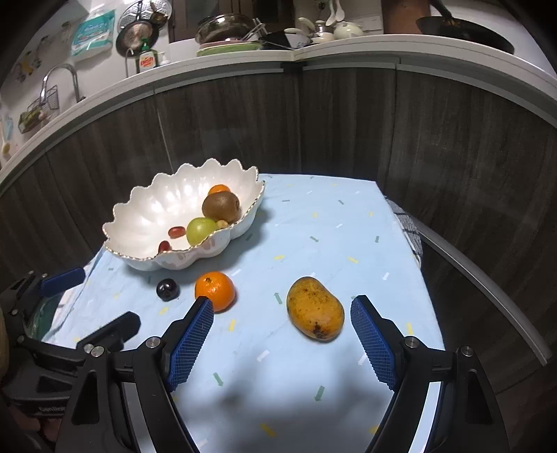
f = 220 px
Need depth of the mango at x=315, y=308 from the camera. 18.6 cm
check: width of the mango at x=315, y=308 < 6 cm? yes
